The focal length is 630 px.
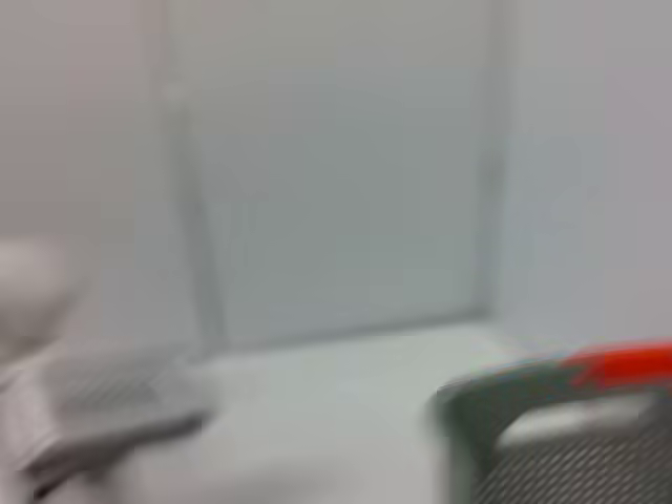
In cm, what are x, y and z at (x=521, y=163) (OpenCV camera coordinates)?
(18.2, -9.4, 64.9)

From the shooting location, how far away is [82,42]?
1.832 ft

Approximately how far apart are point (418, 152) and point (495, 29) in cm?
14.7

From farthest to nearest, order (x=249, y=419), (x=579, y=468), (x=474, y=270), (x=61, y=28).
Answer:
(x=474, y=270) → (x=249, y=419) → (x=61, y=28) → (x=579, y=468)

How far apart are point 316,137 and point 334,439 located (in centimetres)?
30.9

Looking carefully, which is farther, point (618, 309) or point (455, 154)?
point (455, 154)

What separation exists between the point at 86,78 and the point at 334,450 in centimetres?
41.4

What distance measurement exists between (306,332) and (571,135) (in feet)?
1.224

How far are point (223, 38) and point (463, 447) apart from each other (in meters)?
0.417

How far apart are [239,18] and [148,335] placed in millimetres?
349

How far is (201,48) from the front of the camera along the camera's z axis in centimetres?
59.1

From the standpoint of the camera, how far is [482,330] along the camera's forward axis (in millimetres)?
798

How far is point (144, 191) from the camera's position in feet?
2.074

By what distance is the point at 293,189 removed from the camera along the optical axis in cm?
68.0

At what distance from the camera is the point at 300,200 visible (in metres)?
0.688

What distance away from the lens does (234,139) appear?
0.638 m

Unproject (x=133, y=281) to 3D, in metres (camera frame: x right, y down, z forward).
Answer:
(-0.219, 0.028, 0.671)

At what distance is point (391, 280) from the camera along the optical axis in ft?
2.533

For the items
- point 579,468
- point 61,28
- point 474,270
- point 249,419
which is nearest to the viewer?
point 579,468

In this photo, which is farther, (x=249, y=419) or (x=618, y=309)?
(x=249, y=419)

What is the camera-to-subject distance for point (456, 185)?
74.2cm

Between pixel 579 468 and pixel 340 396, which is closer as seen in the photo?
pixel 579 468

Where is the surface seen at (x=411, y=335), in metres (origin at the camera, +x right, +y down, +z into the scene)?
(0.087, 0.102, 0.810)
